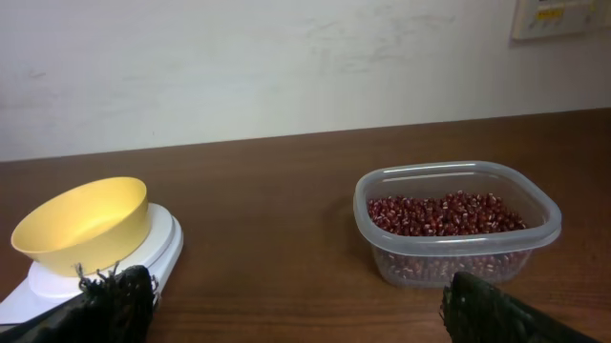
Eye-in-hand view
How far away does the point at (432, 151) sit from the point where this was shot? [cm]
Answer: Approximately 50.6 cm.
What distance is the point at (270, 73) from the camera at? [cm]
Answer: About 57.3 cm.
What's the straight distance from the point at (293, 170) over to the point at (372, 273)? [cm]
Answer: Straight line: 24.1 cm.
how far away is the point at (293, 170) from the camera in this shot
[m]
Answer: That's 0.506 m.
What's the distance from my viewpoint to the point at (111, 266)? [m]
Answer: Depth: 0.293 m.
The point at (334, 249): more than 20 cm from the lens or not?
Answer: yes
